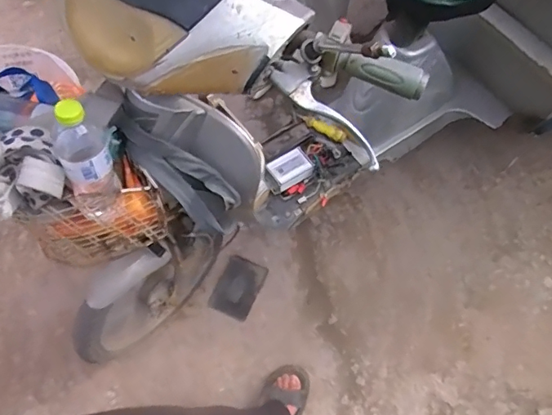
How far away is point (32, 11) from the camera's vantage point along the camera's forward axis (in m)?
1.901

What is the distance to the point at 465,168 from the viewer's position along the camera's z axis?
153.9cm

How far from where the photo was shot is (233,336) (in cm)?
137.8

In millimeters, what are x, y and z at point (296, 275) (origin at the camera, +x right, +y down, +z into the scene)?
(61, 207, 1440)

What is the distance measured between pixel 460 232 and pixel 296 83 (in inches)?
42.44

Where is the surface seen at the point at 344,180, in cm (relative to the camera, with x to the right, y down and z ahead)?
(16.8, -6.5, 116.9)

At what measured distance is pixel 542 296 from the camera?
4.631 ft

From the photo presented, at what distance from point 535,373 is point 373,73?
1188 millimetres

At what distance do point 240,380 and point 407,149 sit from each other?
2.575ft

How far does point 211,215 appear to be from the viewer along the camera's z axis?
0.780 meters

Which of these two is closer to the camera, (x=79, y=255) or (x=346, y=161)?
(x=79, y=255)

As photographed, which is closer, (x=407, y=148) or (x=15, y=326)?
(x=407, y=148)

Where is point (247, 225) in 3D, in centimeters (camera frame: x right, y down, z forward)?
(-9.1, 5.8, 149.1)

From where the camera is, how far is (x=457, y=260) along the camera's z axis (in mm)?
1412

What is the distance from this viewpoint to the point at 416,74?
1.659 feet

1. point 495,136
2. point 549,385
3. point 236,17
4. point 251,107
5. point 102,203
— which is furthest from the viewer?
point 251,107

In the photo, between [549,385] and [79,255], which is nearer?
[79,255]

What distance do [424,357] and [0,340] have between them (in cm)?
124.4

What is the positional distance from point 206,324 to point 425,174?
83.0 centimetres

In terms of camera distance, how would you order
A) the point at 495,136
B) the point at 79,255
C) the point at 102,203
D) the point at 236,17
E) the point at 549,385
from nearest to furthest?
the point at 236,17 → the point at 102,203 → the point at 79,255 → the point at 549,385 → the point at 495,136

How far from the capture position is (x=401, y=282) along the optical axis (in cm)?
138.0

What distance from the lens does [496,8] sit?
1.001 m

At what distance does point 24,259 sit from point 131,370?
1.695 feet
